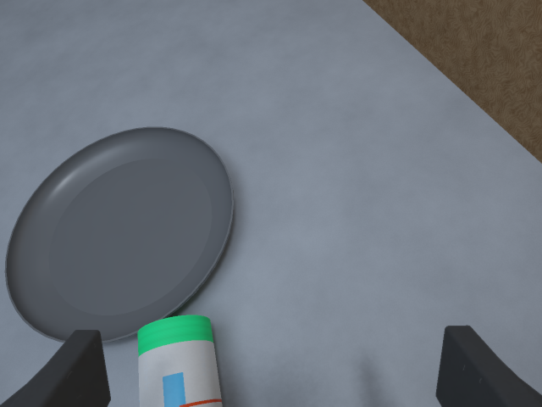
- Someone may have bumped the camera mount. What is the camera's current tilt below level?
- ~58°
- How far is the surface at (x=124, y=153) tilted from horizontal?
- ~27°
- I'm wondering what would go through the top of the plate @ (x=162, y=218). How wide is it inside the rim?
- ~18.6 centimeters
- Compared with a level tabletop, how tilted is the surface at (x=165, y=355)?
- ~5°
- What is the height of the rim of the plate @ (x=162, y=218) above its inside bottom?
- ~1.8 centimeters
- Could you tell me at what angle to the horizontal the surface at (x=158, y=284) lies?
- ~0°
